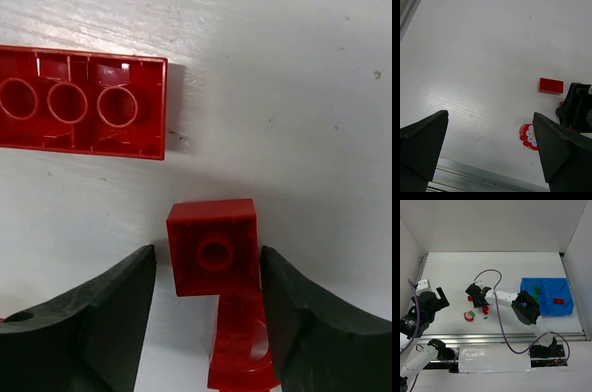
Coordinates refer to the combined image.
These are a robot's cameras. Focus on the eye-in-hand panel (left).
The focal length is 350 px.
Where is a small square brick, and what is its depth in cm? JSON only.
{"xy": [212, 247], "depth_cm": 13.3}
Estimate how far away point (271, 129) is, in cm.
13.2
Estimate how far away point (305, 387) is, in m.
0.07
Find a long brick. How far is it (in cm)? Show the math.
Pixel: (64, 100)
Endpoints: (56, 151), (64, 50)
Size in pixels = √((64 − 56)² + (151 − 50)²) = 101 px
Actual size ≈ 3.1 cm
Distance = focal length × actual size / size in pixels = 350 × 3.1 / 101 = 10.7 cm
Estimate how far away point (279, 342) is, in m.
0.10
